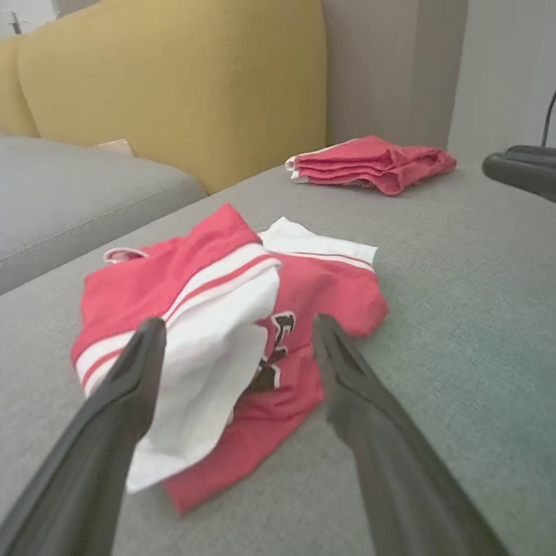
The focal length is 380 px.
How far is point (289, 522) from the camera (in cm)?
17.2
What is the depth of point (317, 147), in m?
0.869
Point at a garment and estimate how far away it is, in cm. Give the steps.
Pixel: (364, 161)
Endpoints: (301, 154), (440, 173)
Size in the image = √((440 - 301)² + (173 - 154)²) = 140 px
Real size ≈ 17.1 cm
Distance from the camera = focal length · real size / size in the image = 380 · 17.1 / 140 = 46.4 cm
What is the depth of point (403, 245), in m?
0.341
